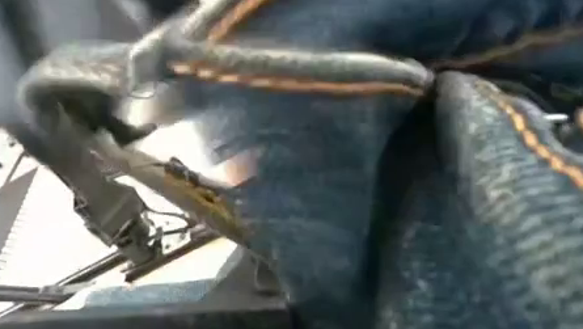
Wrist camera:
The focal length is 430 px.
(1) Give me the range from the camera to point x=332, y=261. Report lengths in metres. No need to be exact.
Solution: Close to 0.07 m.
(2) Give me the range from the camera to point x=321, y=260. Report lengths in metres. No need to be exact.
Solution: Close to 0.07 m.
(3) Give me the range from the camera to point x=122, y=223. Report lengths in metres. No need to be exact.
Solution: Close to 0.62 m.
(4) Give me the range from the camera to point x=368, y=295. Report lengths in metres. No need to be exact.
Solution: Close to 0.07 m.
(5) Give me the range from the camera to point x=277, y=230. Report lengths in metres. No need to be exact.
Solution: Close to 0.07 m.
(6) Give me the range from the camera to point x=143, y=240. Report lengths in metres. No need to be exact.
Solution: Close to 0.67 m.
